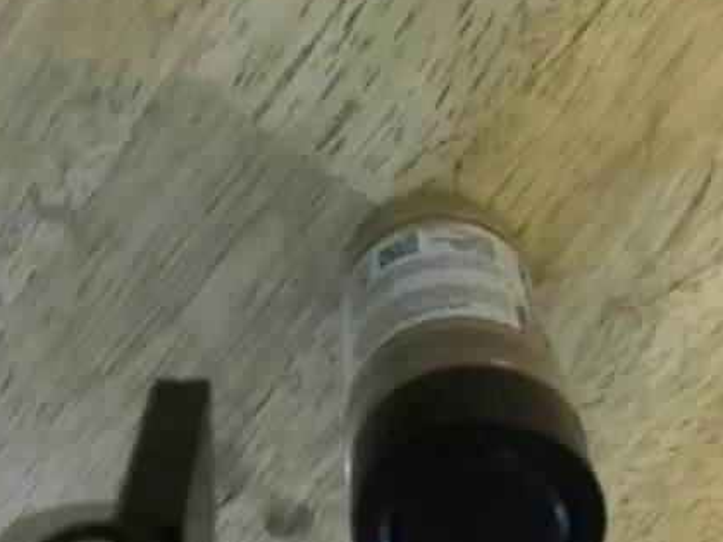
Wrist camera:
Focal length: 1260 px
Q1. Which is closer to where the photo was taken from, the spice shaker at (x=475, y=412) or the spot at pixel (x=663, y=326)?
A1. The spice shaker at (x=475, y=412).

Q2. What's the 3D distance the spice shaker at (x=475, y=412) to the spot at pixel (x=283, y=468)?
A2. 5.2 inches.

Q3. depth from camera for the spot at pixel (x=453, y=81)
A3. 11.4 inches.

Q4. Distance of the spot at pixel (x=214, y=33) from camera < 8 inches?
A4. No.

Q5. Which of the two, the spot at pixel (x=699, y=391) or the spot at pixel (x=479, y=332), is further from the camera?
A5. The spot at pixel (x=699, y=391).

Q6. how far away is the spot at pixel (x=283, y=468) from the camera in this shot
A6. 13.2 inches.

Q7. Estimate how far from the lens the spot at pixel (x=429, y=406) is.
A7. 8.5 inches.

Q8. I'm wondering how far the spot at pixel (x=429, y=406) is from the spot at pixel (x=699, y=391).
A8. 5.2 inches.

